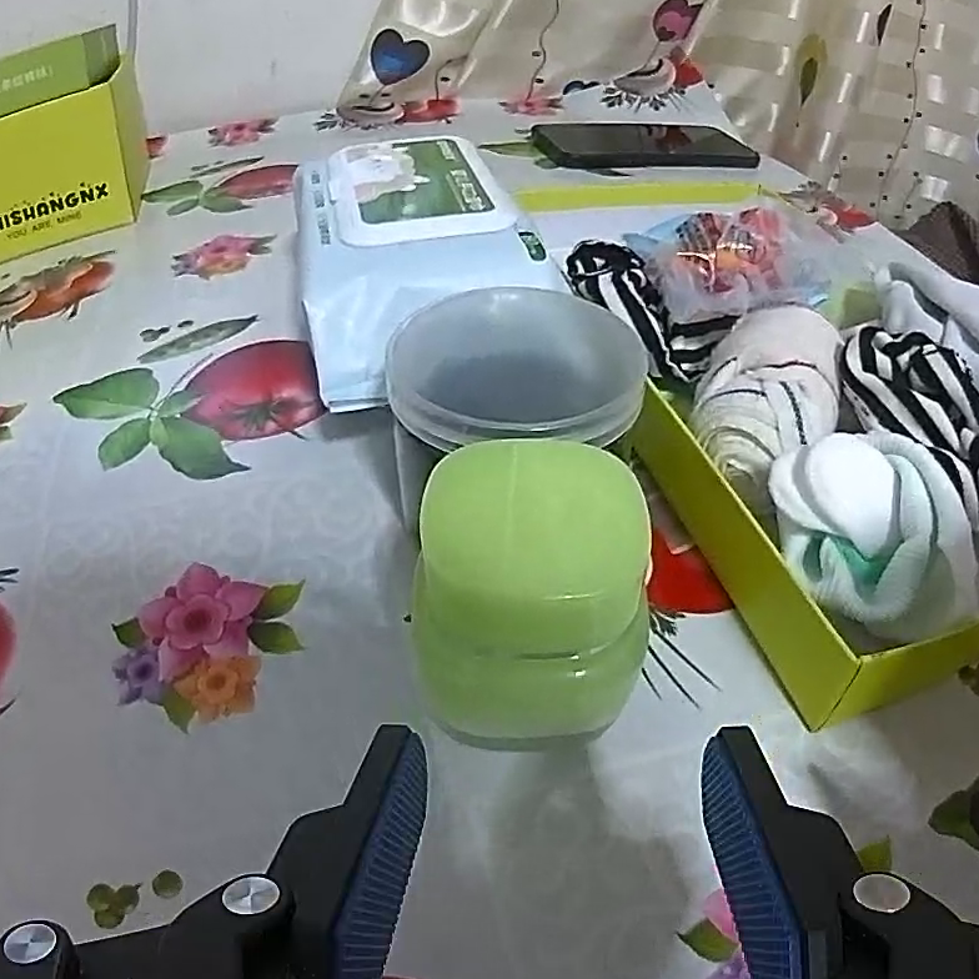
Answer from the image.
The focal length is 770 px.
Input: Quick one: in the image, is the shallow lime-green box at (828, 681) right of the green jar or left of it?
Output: right
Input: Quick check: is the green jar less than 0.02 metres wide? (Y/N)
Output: N
